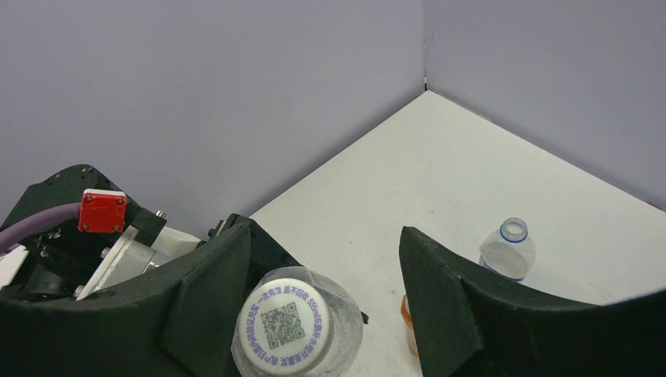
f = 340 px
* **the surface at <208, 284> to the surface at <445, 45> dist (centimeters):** 85.8
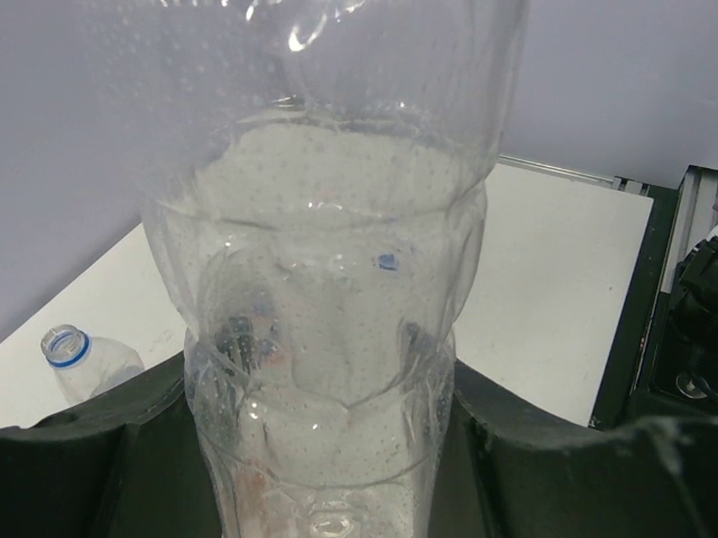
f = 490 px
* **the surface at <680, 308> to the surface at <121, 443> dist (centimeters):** 60.1
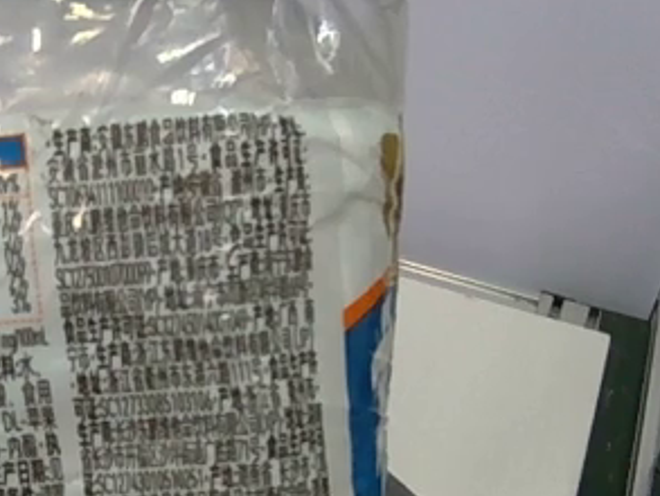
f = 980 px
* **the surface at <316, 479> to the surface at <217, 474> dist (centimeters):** 0.9
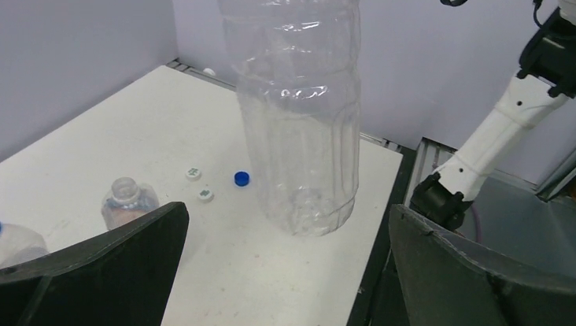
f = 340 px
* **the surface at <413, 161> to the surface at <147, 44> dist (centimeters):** 73.8
